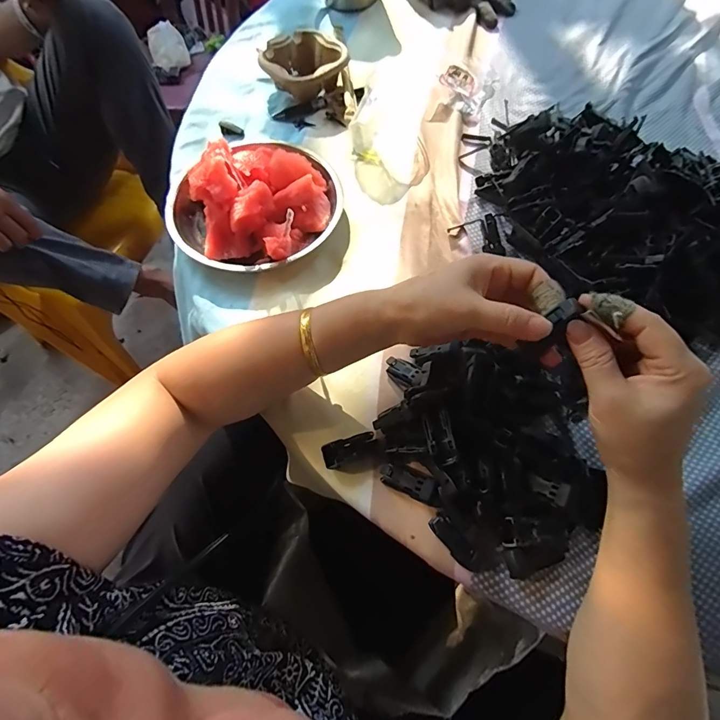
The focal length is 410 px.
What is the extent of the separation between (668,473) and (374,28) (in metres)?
0.726

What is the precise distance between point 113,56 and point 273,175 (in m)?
0.674

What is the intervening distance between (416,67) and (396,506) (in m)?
0.602

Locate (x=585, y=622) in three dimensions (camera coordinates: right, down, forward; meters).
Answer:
(0.155, 0.181, 0.280)

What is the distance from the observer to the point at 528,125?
1.539 feet

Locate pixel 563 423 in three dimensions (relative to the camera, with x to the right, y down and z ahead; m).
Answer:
(0.182, 0.056, 0.361)

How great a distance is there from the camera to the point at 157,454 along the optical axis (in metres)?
0.297

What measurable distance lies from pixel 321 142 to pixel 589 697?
1.954 feet

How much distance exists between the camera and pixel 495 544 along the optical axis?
12.40 inches

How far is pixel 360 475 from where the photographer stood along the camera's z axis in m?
0.344

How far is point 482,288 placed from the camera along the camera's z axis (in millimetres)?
272

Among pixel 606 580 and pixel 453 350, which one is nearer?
pixel 606 580

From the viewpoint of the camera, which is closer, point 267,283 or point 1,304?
point 267,283

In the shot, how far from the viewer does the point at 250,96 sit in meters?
0.564

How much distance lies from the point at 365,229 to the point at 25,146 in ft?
2.906

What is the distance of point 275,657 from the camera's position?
12.05 inches

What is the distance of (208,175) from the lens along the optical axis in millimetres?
406

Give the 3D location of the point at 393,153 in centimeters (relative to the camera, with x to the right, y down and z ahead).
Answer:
(4.1, -25.9, 50.8)

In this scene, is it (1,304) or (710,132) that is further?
(1,304)

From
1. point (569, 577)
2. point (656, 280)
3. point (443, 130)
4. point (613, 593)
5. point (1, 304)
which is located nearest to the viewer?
point (613, 593)

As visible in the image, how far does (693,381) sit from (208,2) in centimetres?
187.5

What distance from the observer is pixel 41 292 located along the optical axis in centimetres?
90.1

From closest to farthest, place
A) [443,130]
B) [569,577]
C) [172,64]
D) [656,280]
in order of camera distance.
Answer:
[569,577], [656,280], [443,130], [172,64]
